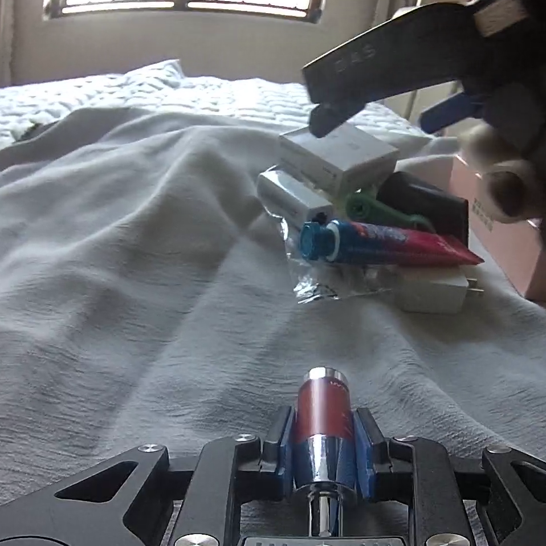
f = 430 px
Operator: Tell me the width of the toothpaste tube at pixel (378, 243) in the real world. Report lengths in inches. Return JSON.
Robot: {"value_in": 0.9}
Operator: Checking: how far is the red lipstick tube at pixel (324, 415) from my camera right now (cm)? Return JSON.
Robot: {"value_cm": 12.3}
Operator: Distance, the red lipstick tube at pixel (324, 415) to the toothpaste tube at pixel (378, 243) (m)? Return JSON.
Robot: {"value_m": 0.134}
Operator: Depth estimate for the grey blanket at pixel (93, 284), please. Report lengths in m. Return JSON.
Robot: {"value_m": 0.188}
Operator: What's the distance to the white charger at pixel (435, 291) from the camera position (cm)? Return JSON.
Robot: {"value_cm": 24.0}
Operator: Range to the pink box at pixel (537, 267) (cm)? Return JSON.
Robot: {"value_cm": 26.6}
